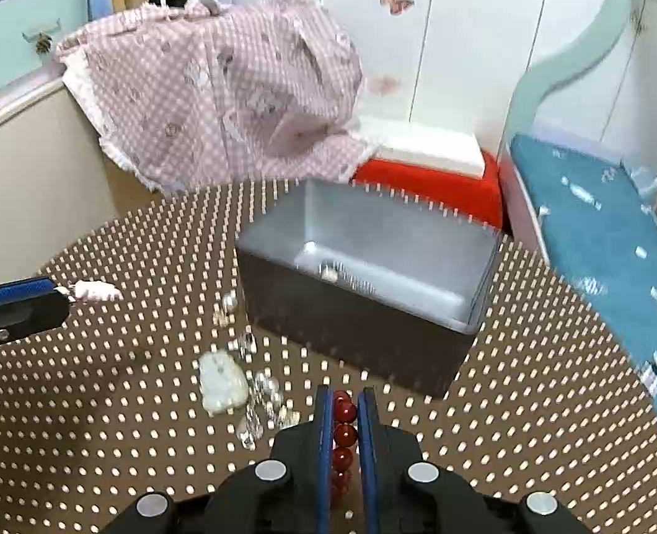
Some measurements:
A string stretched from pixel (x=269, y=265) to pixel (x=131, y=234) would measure 20.4 cm.
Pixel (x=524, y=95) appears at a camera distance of 120.4 cm.
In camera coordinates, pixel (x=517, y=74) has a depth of 117.8 cm.
